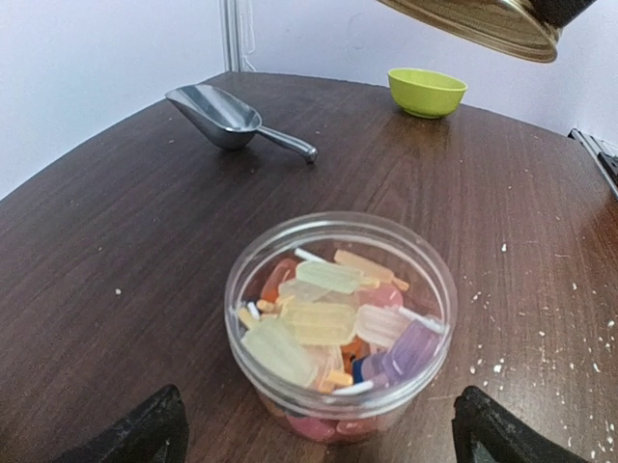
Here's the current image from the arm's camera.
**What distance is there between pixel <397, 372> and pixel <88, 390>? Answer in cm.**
The estimated distance from pixel <88, 390> to pixel <397, 372> is 15.6 cm.

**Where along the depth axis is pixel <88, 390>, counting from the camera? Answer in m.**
The camera sees pixel <88, 390> at a depth of 0.131 m.

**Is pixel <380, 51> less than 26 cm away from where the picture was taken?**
No

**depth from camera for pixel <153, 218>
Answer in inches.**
Pixel <153, 218> is at a depth of 9.4 in.

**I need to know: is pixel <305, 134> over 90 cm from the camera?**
No

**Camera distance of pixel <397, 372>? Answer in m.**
Along the camera's viewing axis, pixel <397, 372> is 0.101 m out.

